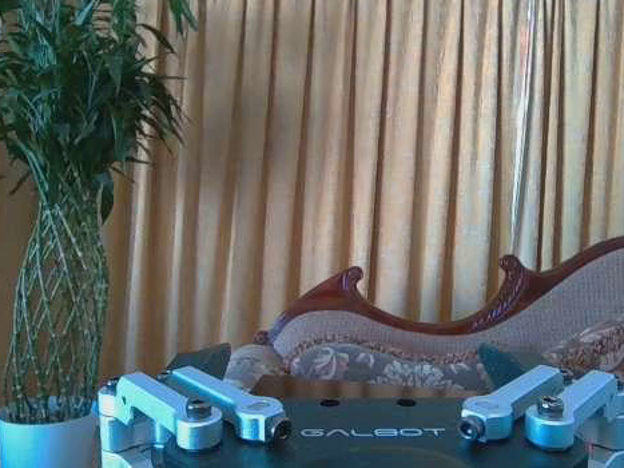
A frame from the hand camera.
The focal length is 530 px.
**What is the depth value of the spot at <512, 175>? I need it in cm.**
236.8 centimeters

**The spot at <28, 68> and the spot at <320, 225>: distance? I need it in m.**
1.306 meters

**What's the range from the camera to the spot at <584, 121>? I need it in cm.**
237.3 centimeters

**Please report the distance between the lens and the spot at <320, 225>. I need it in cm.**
246.2 centimeters

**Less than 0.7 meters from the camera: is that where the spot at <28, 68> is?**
no

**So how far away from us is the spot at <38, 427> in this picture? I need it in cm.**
172.8 centimeters

